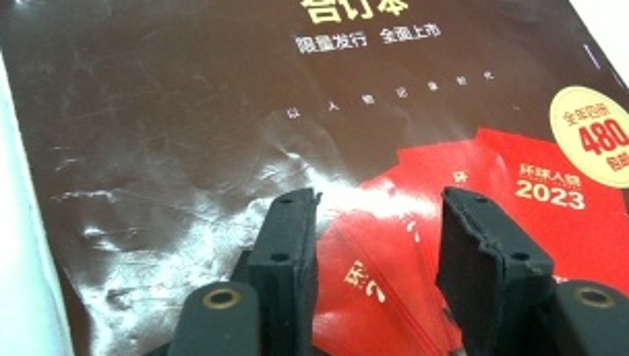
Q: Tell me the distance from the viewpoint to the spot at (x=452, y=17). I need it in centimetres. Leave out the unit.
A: 17.0
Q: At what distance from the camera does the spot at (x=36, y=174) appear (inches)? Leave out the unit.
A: 4.3
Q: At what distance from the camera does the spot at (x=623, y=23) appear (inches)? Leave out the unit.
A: 8.0
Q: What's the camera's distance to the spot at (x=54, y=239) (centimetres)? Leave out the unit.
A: 10.3
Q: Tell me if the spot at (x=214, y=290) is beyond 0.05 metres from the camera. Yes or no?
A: Yes.
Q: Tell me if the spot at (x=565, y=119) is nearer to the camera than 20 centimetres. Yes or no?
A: Yes.
